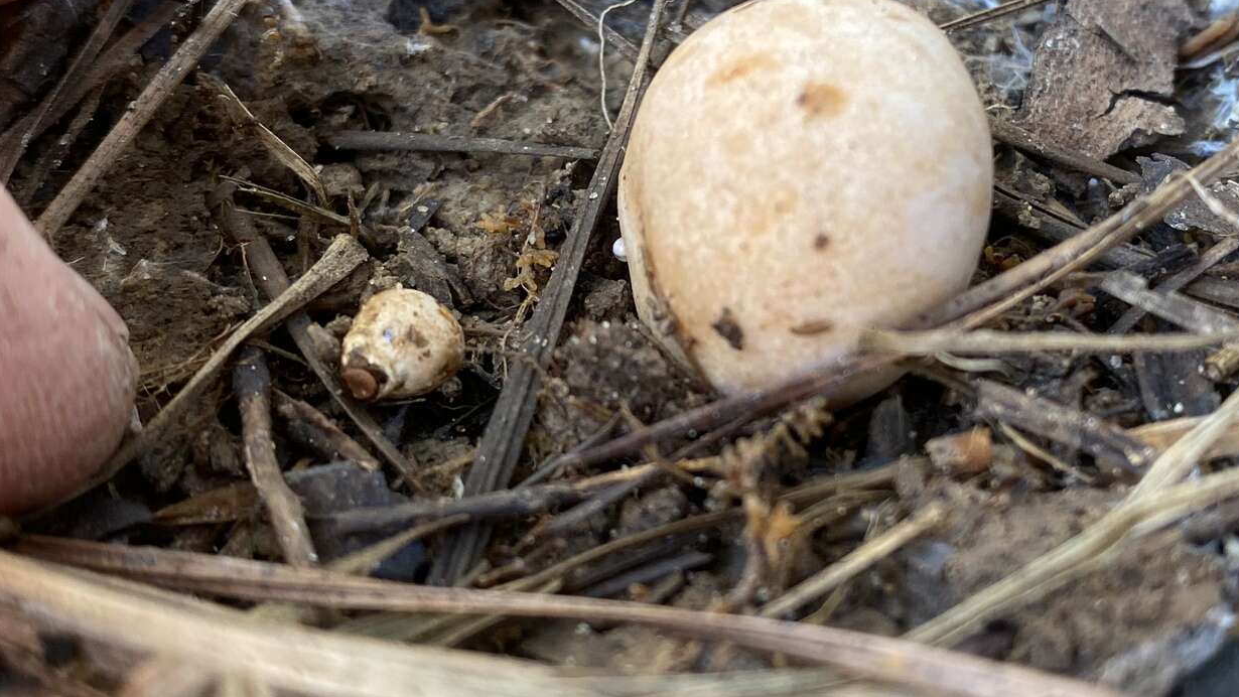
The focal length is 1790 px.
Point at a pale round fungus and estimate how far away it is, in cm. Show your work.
Position in the image: (801, 185)
Opposite edges: (673, 354), (929, 24)
Span in pixels = sqrt((929 - 673)^2 + (354 - 24)^2) = 418 px
Real span ≈ 2.3 cm
Depth = focal length * real span / span in pixels = 1790 * 2.3 / 418 = 9.8 cm
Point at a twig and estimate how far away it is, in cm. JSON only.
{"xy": [571, 253], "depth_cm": 11.2}
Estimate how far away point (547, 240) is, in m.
0.116
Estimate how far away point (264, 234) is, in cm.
11.5
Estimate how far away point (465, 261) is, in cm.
11.5
